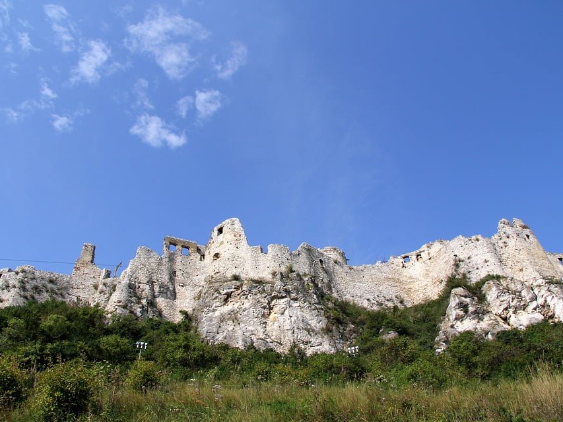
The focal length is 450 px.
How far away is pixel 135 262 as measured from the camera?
116ft

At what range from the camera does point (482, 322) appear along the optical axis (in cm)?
2891

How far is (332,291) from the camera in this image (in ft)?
118

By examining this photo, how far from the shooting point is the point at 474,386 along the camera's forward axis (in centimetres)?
1419

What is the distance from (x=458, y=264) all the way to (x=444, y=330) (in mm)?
9072

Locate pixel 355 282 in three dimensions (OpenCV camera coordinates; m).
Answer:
(6.31, 6.14, 38.46)

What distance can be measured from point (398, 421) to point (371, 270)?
30.4 meters

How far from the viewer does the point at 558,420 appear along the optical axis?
9860mm

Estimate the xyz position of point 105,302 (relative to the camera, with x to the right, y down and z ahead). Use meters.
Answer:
(-12.54, 6.59, 32.02)

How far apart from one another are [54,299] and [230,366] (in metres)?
16.0

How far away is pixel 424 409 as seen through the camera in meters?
11.3

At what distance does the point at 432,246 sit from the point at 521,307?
465 inches

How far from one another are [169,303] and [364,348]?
14880 mm

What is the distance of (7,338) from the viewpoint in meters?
23.3

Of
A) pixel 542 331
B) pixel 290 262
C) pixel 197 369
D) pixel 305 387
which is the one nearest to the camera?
pixel 305 387

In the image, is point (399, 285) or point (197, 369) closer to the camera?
point (197, 369)

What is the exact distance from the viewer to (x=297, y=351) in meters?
26.8

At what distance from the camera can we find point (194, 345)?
24.5 m

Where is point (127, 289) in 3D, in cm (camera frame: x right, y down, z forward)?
(-1123, 570, 3259)

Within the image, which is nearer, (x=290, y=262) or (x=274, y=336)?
(x=274, y=336)

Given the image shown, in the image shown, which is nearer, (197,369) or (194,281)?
(197,369)

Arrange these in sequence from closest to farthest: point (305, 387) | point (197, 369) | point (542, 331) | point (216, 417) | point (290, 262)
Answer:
1. point (216, 417)
2. point (305, 387)
3. point (197, 369)
4. point (542, 331)
5. point (290, 262)

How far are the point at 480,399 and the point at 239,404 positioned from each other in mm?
6475
